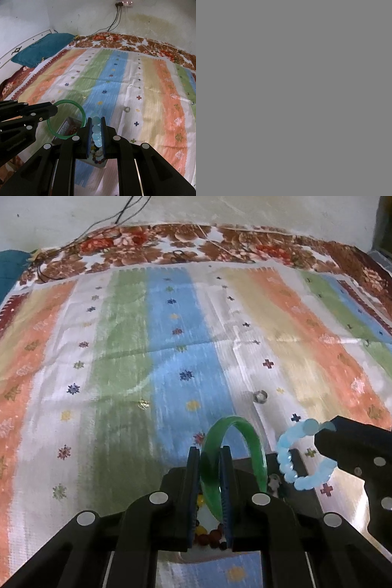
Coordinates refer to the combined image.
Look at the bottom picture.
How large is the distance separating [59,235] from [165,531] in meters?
1.08

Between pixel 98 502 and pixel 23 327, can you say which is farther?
pixel 23 327

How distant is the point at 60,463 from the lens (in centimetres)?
25.6

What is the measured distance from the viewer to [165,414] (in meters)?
0.32

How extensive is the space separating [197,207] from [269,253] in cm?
35.1

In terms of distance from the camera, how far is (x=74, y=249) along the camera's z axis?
0.69m

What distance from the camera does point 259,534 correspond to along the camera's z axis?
0.06 meters

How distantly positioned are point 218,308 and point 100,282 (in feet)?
1.14

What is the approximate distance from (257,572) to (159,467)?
0.554 feet

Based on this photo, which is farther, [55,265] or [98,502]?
[55,265]

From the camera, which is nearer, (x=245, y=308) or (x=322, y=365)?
(x=322, y=365)

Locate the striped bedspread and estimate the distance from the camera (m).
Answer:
(167,329), 0.442 m

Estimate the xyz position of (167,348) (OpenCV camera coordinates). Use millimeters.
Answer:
(-51, -75, 406)

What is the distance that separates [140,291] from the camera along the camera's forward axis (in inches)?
20.85

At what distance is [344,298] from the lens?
62.9cm

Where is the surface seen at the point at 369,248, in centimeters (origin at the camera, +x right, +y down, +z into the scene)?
(95.7, -82.6, 85.9)

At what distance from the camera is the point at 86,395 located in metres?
0.33

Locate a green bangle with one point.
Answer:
[245, 436]

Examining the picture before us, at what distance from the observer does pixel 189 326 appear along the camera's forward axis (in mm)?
449
